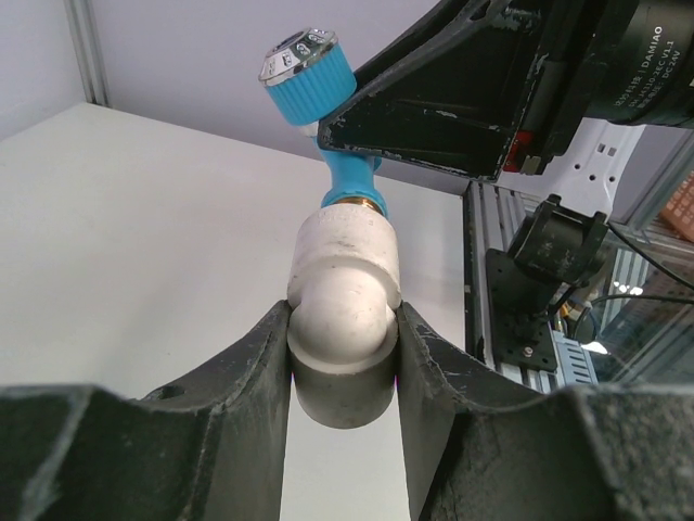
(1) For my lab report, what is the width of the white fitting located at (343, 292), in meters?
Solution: Around 0.030 meters.
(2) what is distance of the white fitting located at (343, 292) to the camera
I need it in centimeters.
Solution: Around 12.1 centimeters.
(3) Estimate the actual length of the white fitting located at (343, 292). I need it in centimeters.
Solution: Around 7.0 centimeters.
